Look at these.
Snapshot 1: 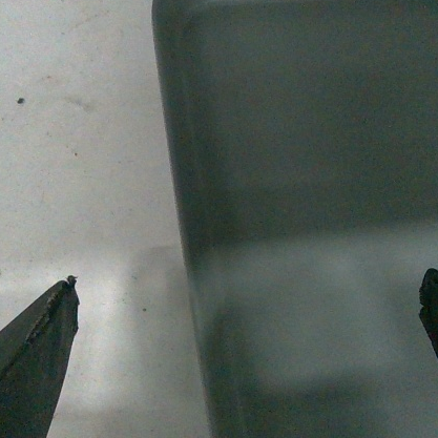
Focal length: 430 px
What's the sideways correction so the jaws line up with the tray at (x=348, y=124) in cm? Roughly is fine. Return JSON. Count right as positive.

{"right_cm": 4}

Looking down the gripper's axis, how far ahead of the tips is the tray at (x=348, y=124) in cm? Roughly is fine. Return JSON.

{"answer_cm": 7}

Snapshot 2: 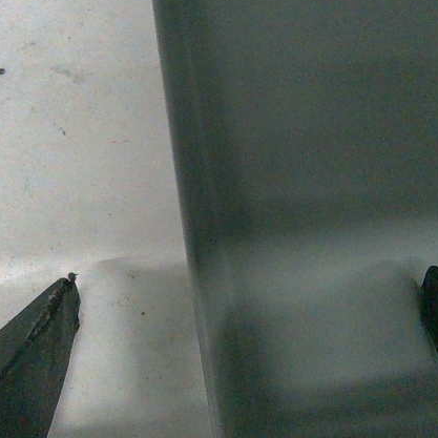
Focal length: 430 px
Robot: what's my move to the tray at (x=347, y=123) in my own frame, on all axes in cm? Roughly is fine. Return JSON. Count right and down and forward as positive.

{"right_cm": 3, "down_cm": -2, "forward_cm": 4}

